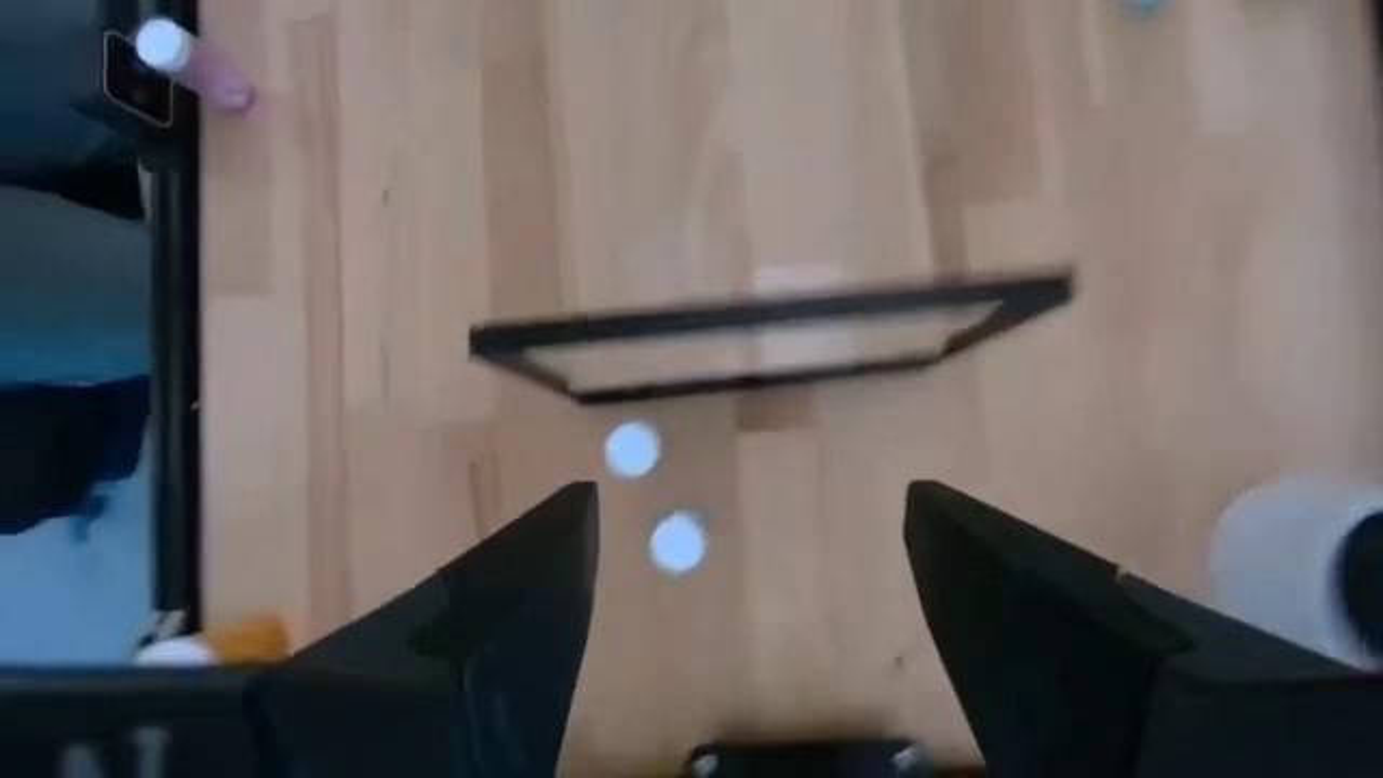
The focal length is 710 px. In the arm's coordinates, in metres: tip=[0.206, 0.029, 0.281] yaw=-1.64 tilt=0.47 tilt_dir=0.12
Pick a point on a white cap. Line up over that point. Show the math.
White cap: at (679, 532)
Where the gripper would land: (759, 471)
Error right in the picture ≈ -0.039 m
Error up in the picture ≈ -0.029 m
Picture right, in the arm's axes = (cos(yaw), sin(yaw)) = (cos(-1.64), sin(-1.64)) = (-0.069, -0.998)
Picture up, in the arm's axes = (-sin(yaw), cos(yaw)) = (0.998, -0.069)
Move = error right × picture right + error up × picture up = -0.039 × (-0.069, -0.998) + (-0.029) × (0.998, -0.069) = (-0.026, 0.041) m
New position = tip + move = (0.206, 0.029) + (-0.026, 0.041) = (0.180, 0.070) m
Distance to move = √((-0.026)² + 0.041²) = 0.049 m
Lined up already (within 0.02 m)? 0.049 ≥ 0.02, so no
